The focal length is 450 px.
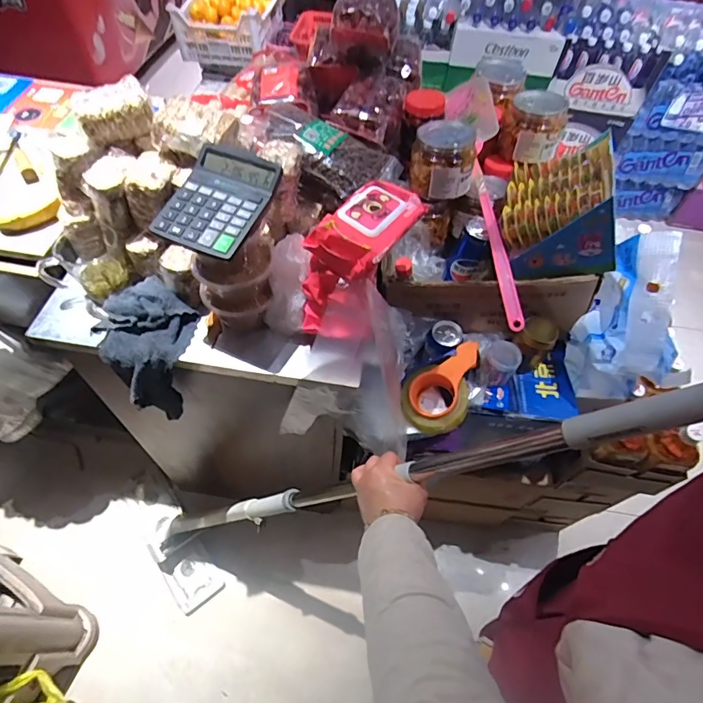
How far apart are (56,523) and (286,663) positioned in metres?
0.70

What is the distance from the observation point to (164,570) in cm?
113.4

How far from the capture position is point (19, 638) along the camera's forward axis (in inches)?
35.04

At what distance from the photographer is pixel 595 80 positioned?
1.59 metres

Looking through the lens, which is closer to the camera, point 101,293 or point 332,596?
point 101,293

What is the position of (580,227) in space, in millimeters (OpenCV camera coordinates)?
(347, -189, 681)

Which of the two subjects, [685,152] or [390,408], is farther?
[685,152]

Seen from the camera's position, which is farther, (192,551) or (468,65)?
(468,65)

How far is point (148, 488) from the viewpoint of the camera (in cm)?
128.7

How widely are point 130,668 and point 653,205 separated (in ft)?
8.15

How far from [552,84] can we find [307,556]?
71.52 inches

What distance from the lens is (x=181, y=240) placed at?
20.93 inches

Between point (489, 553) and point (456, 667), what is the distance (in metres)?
1.02

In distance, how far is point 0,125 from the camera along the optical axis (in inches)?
32.16

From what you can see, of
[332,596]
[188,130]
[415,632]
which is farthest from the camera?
[332,596]

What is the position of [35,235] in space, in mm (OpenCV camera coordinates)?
(-488, -180, 693)

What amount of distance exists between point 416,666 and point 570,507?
899 mm

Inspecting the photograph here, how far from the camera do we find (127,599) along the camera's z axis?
3.757ft

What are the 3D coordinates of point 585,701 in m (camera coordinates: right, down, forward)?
(0.093, 0.139, 0.177)

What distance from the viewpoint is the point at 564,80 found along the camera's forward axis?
5.300ft

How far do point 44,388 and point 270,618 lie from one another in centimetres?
77.6

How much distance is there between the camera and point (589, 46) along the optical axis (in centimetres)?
152.2

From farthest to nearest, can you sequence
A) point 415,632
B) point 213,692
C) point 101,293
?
point 213,692, point 101,293, point 415,632
